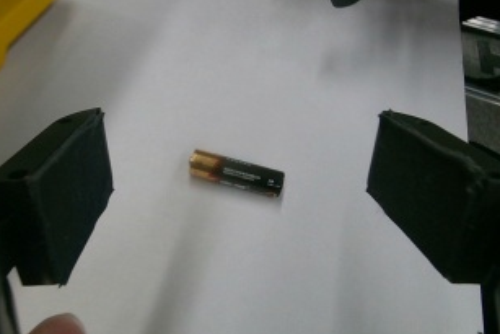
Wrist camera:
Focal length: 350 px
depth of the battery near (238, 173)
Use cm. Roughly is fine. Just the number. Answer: 18
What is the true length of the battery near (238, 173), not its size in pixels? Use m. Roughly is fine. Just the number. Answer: 0.05
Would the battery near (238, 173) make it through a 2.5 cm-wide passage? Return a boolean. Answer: True
